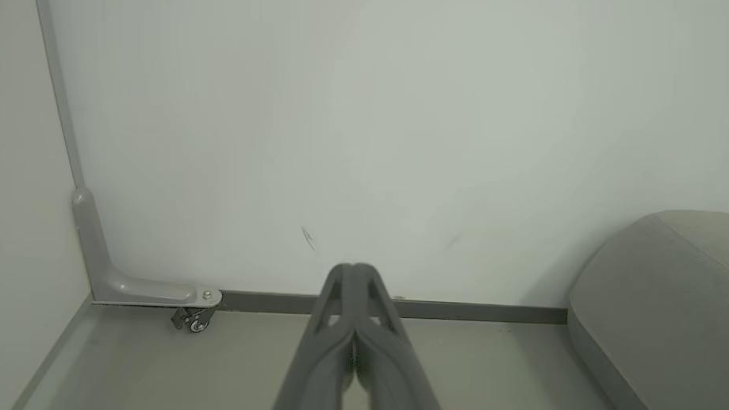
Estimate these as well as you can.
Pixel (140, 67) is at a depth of 50 centimeters.
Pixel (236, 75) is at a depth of 52 centimeters.
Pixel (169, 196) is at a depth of 59 centimeters.
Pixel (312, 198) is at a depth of 62 centimeters.
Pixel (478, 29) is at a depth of 52 centimeters.
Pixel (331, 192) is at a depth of 62 centimeters.
